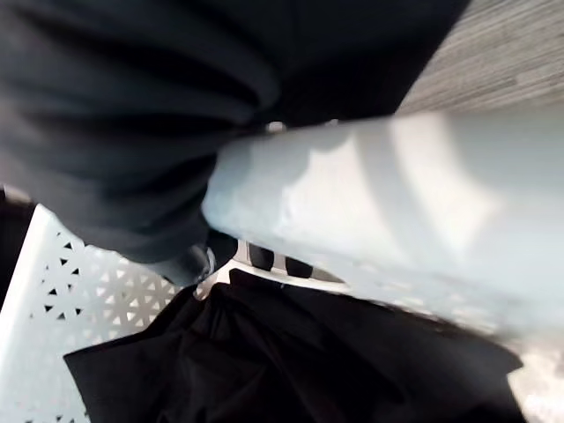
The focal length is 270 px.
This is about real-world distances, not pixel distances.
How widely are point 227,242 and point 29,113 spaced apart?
6.1 cm

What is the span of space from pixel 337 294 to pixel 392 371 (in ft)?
0.143

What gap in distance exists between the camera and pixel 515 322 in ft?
0.258

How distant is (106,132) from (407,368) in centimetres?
14.9

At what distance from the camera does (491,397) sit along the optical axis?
3.74 inches

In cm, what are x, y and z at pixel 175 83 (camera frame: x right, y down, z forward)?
(-1.4, -2.0, 3.7)

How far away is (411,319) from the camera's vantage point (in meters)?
0.135

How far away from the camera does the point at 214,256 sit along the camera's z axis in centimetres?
9.0

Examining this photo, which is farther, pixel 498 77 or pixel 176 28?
pixel 498 77

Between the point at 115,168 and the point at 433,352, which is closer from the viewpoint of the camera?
the point at 115,168

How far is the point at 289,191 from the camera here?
62 millimetres

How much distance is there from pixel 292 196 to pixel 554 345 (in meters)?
0.116

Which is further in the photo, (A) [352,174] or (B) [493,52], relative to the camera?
(B) [493,52]

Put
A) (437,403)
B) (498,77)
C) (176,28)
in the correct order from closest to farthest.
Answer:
(176,28)
(437,403)
(498,77)

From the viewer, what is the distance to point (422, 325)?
13.2 centimetres

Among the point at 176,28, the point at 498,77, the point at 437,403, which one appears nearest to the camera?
the point at 176,28

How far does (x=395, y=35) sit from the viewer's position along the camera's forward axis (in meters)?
0.043

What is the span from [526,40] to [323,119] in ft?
2.611

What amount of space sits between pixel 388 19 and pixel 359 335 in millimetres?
135

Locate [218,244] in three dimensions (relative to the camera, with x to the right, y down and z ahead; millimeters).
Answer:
(-19, 7, 88)

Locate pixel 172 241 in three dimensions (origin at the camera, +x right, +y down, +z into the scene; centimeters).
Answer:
(-2.7, 0.4, 7.0)

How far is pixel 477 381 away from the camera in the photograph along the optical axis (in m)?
0.096

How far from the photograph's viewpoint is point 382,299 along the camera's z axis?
10.1cm
